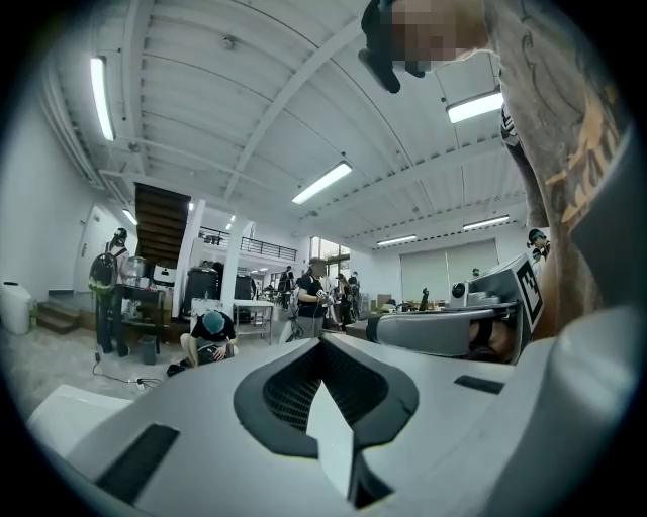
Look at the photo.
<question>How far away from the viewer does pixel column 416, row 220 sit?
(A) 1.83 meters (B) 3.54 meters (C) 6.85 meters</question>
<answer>B</answer>
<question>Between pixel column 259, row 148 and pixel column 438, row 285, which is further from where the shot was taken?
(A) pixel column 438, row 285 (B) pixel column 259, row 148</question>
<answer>A</answer>
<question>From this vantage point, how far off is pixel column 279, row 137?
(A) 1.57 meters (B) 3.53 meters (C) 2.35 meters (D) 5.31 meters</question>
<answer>A</answer>
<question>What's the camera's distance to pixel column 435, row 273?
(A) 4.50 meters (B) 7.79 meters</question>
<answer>A</answer>
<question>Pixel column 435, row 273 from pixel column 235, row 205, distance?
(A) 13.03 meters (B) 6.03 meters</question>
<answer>B</answer>
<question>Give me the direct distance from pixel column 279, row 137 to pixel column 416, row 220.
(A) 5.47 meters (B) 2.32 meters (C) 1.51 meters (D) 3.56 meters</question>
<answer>D</answer>
